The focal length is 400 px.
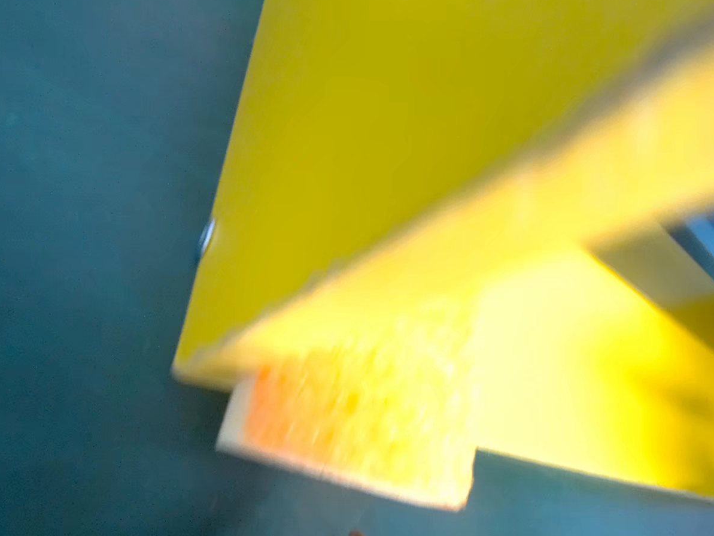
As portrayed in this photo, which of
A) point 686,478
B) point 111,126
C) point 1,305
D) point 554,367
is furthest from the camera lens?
point 686,478

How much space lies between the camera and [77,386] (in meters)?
0.09

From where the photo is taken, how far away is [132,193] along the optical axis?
11.1 centimetres

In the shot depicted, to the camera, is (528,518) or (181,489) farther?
(528,518)

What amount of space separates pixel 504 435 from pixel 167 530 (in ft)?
0.45

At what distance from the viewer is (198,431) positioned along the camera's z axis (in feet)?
0.34

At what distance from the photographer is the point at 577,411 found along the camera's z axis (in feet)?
0.68

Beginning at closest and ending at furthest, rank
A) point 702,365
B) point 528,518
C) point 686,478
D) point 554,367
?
point 528,518 < point 554,367 < point 686,478 < point 702,365

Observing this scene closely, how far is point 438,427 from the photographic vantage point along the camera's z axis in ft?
0.33

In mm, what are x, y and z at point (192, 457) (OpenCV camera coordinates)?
(-43, 47, 100)

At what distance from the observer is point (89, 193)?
0.10m

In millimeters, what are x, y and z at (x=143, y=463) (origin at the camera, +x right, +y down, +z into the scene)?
(-53, 45, 93)

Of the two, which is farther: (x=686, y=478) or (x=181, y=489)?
(x=686, y=478)

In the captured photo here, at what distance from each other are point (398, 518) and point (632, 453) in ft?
0.58

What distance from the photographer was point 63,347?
0.298 feet

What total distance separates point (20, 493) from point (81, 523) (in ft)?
0.04

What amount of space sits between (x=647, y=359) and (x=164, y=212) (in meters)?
0.30

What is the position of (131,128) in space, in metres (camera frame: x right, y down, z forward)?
(-0.064, -0.036, 0.117)

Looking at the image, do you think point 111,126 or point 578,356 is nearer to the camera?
point 111,126

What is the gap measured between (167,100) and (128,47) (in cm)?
1.7

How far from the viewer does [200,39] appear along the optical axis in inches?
5.48

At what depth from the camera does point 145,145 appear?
11.7cm

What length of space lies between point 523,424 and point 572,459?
0.143 feet
